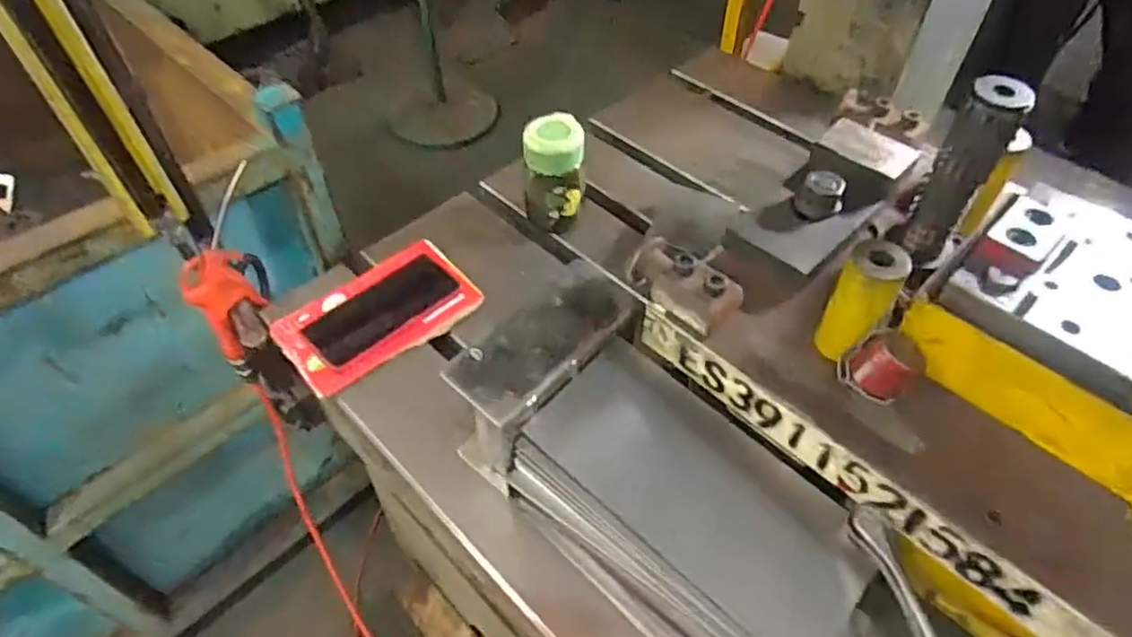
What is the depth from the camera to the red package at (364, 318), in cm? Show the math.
Opposite edges: (292, 365), (461, 270)
Physical size parallel to the image plane ≈ 20.5 cm
Size in pixels = √((461 - 292)² + (365 - 270)²) = 194 px
Focal length ≈ 680 px
Depth = focal length × physical size / size in pixels = 680 × 20.5 / 194 = 71.9 cm
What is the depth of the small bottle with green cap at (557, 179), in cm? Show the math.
Opposite edges: (555, 111), (555, 233)
Physical size parallel to the image plane ≈ 14.0 cm
Size in pixels = 233 - 111 = 122 px
Depth = focal length × physical size / size in pixels = 680 × 14.0 / 122 = 78.0 cm
